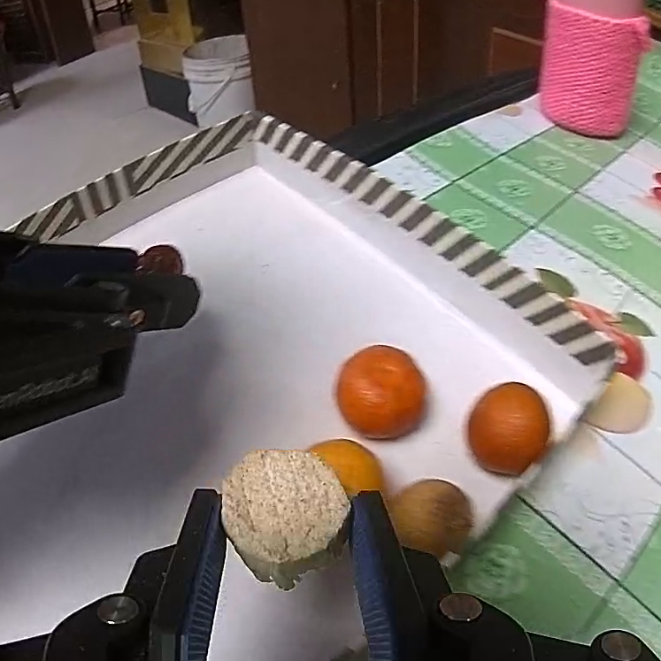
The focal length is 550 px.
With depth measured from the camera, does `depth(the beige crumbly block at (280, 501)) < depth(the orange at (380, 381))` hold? yes
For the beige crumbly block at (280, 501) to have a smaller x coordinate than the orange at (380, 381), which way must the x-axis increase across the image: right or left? right
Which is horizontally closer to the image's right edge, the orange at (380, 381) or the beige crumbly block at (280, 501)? the orange
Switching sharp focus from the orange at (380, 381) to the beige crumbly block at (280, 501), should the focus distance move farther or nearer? nearer
